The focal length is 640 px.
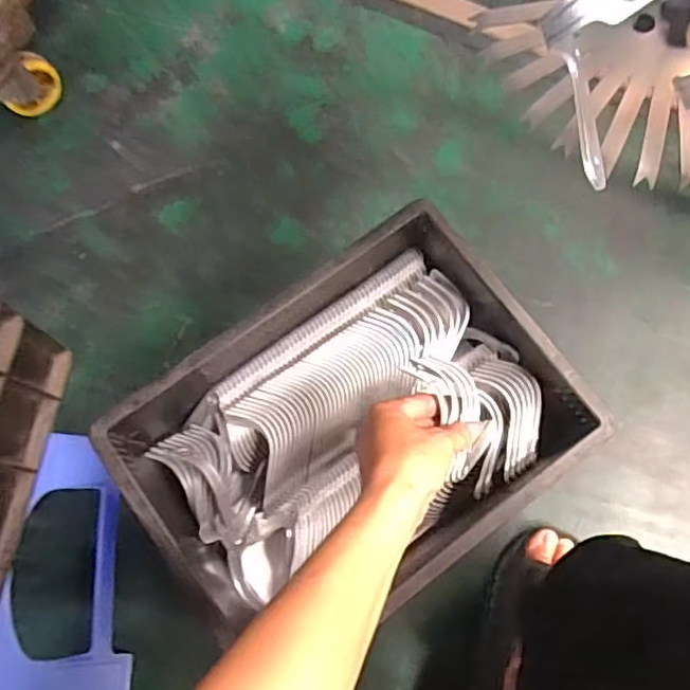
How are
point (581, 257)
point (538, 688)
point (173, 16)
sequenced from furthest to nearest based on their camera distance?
point (173, 16) > point (581, 257) > point (538, 688)

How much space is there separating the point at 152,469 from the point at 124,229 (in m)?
0.365

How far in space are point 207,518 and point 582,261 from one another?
519 mm

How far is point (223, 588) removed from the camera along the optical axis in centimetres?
53.5

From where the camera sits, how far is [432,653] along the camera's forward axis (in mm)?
649

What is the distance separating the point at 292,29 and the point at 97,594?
2.379 feet

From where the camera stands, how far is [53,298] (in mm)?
772

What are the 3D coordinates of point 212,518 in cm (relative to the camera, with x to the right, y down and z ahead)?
(-11.1, 14.4, 53.6)

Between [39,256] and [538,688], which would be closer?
[538,688]

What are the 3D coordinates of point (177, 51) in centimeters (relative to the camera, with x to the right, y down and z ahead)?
(-22.4, -39.3, 86.0)

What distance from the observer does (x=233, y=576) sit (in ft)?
1.782

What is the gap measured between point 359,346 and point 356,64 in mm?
470

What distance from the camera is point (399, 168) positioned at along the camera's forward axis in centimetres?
80.6

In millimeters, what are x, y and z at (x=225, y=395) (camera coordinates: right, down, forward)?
(-104, 44, 563)

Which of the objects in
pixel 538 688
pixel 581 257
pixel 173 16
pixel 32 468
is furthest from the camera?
pixel 173 16

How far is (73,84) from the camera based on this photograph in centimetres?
83.9

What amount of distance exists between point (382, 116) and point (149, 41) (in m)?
0.333

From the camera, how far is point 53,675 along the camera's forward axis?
0.523 metres

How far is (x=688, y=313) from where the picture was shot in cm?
74.3

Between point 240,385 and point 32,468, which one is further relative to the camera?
point 240,385

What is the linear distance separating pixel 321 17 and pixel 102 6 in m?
0.299

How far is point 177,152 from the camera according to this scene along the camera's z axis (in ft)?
2.683
